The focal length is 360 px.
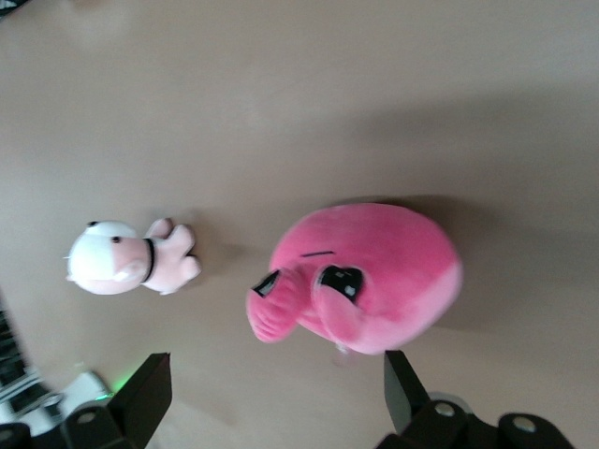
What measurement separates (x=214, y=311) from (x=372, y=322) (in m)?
0.440

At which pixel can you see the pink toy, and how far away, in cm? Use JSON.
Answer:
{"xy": [374, 271], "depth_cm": 27.6}

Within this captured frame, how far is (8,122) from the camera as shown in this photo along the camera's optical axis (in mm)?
887

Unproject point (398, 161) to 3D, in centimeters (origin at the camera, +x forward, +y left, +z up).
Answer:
(38.2, -10.2, 6.8)

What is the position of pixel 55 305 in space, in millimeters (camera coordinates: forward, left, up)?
(1124, 771, -249)

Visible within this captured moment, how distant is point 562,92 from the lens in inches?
11.38

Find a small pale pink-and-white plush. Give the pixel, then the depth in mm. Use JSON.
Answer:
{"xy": [122, 257], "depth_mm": 514}

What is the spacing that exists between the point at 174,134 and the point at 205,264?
0.220 meters

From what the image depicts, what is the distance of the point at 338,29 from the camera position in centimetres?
37.2

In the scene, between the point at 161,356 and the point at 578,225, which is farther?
the point at 578,225

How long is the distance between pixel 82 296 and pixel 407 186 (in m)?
0.957

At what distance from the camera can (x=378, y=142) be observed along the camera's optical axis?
387 millimetres

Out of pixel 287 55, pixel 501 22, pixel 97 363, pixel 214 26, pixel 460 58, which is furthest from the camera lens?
pixel 97 363

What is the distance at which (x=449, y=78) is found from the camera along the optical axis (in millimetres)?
330

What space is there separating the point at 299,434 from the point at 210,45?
0.636 m

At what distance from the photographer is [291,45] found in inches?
15.98

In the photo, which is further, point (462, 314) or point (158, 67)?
point (158, 67)

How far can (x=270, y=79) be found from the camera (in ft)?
1.426

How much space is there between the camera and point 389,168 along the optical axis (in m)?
0.390
